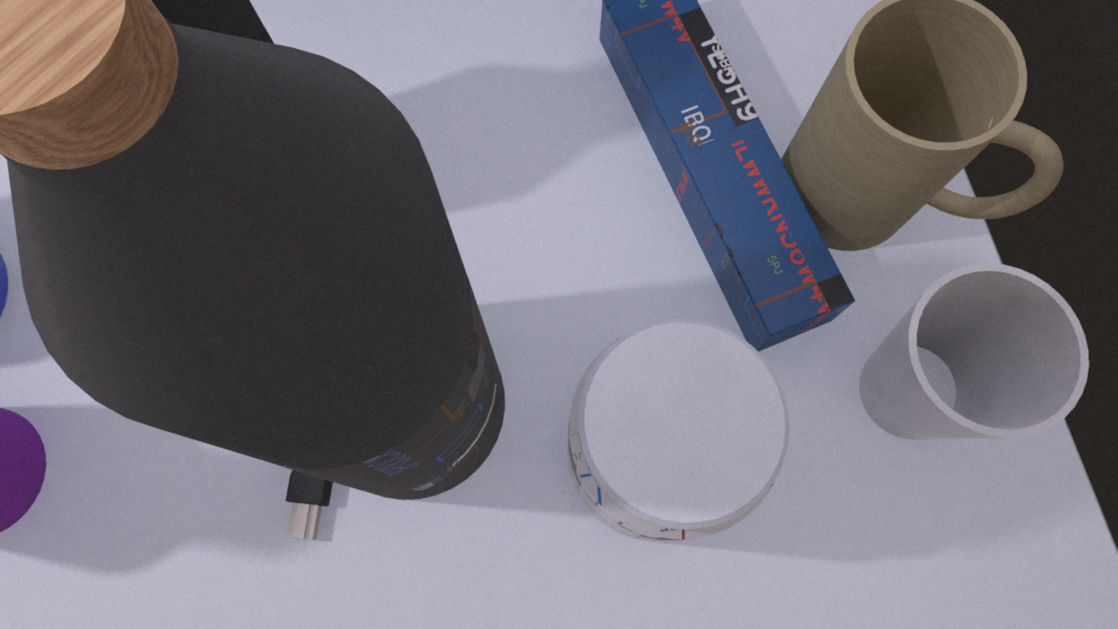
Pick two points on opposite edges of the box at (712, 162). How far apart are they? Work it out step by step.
Physical size ≈ 5.1 cm
Opposite edges: (669, 184), (767, 135)
Apparent size = sqrt((767 - 669)^2 + (184 - 135)^2) = 110 px
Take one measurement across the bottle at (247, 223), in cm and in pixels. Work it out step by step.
Physical size ≈ 8.0 cm
Opposite edges: (182, 436), (300, 50)
Apparent size = sqrt((300 - 182)^2 + (436 - 50)^2) = 404 px
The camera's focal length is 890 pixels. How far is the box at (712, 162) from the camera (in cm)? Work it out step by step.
Distance from the camera = focal length * physical size / apparent size = 890 * 5.1 / 110 = 41.3 cm
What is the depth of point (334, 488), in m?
0.40
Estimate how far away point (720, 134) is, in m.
0.41
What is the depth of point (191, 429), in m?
0.17
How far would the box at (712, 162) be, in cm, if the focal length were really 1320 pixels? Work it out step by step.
Distance from the camera = focal length * physical size / apparent size = 1320 * 5.1 / 110 = 61.2 cm
